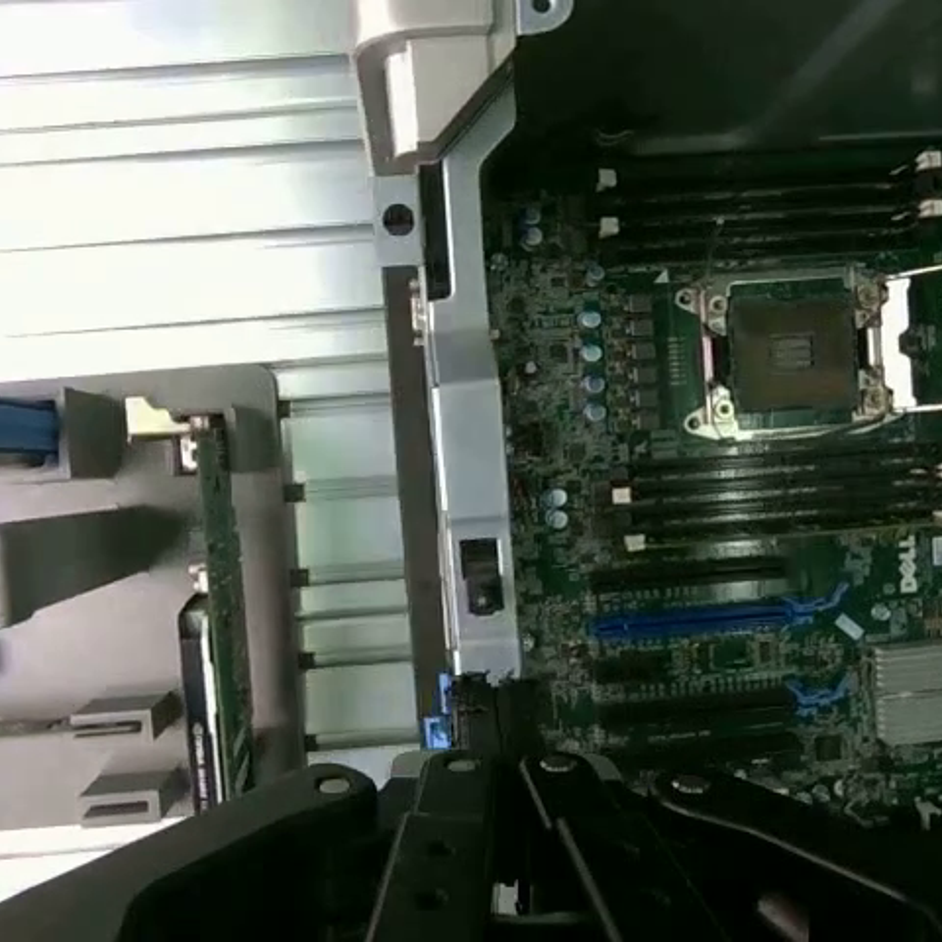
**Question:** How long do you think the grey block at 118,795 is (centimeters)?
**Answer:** 4.2 centimeters.

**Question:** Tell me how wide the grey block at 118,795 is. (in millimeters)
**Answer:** 21 millimeters.

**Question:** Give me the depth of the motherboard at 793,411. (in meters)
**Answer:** 0.347 meters.

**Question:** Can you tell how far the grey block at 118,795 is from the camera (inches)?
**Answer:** 13.2 inches.

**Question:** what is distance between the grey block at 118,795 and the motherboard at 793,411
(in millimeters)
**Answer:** 345 millimeters.

